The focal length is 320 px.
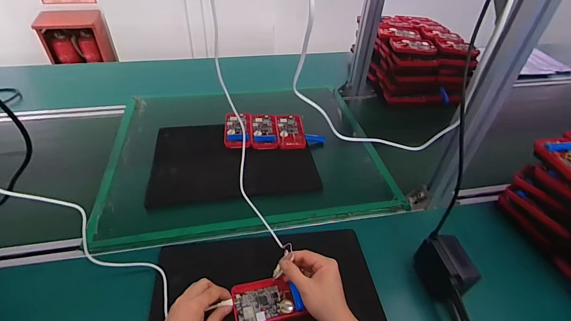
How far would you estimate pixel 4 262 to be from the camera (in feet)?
1.730

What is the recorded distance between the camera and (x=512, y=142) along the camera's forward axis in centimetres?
61.0

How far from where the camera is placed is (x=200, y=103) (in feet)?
2.819

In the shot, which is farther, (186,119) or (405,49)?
(405,49)

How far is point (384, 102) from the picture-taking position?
3.247ft

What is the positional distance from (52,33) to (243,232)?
83.59 inches

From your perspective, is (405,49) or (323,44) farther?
(323,44)

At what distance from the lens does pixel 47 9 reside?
1914mm

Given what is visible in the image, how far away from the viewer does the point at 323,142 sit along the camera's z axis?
79.1 centimetres

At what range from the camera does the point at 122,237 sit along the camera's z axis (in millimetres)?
554

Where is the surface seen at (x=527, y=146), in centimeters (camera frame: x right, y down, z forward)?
(44.4, -2.7, 58.8)

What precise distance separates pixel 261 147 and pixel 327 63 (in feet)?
1.637

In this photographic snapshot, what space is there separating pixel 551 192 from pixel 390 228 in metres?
0.278

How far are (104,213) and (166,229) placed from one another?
0.405 feet

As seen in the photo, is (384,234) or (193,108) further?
(193,108)

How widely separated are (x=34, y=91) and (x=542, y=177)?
1816 mm

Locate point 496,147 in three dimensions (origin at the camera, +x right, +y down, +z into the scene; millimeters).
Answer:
(426, -26, 646)

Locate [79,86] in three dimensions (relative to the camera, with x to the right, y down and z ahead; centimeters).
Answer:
(-95.1, -34.3, 147.5)

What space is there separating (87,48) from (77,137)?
1.527 metres

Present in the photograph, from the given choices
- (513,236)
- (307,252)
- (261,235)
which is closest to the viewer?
(307,252)

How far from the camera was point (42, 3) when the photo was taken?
74.72 inches

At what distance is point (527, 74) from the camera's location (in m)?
1.296

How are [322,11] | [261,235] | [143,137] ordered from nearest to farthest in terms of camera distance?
[261,235] < [143,137] < [322,11]
